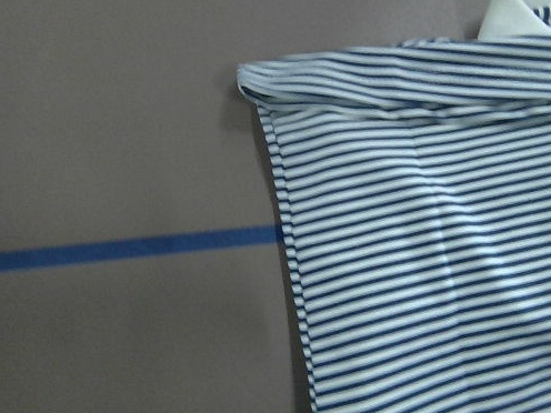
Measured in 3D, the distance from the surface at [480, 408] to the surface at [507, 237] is 8.8 cm.
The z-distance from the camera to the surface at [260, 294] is 25.8 cm.
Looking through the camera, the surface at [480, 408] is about 24.9 cm away.
